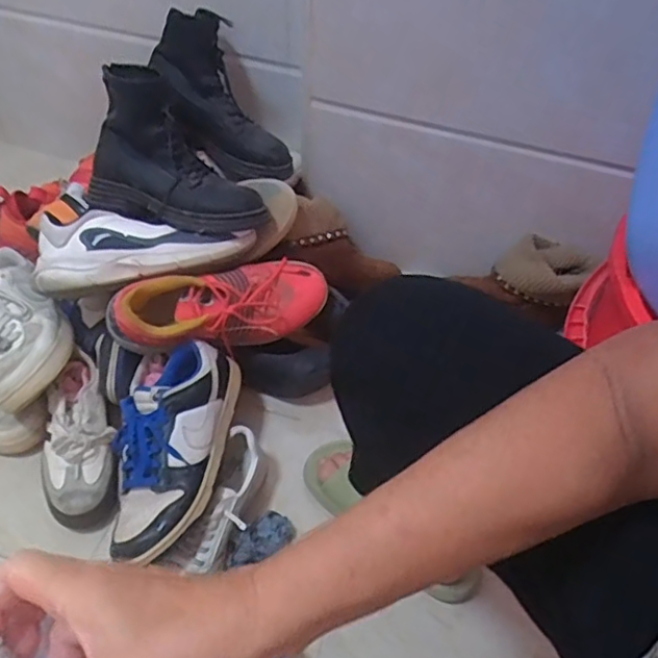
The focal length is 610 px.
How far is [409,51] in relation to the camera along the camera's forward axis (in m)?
0.78

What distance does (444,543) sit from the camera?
0.28 m

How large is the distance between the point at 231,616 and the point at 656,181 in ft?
2.29

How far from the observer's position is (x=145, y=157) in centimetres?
79.4

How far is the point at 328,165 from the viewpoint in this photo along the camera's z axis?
3.163 ft

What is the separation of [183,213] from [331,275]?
10.32 inches

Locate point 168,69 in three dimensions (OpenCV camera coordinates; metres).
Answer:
(-0.224, -0.361, 0.847)

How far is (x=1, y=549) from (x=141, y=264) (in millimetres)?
391

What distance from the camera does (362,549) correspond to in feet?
0.89

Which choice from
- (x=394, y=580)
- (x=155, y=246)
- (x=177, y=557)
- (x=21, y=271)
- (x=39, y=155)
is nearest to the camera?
(x=394, y=580)

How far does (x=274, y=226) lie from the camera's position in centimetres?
83.8

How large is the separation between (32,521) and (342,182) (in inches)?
25.96

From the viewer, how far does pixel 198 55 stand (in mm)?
837

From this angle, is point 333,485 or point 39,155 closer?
point 333,485

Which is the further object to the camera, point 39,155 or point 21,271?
point 39,155

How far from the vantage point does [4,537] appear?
0.76 metres

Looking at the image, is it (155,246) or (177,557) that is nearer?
(177,557)

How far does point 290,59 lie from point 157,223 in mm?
320

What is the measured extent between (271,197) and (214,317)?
18.8 centimetres

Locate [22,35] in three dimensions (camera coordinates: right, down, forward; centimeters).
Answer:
(-50.7, -48.4, 100.6)

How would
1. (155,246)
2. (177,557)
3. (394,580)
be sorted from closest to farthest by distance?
(394,580), (177,557), (155,246)

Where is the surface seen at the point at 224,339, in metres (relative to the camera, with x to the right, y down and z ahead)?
(-0.137, 0.014, 0.794)

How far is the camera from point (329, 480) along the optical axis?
75.2 cm
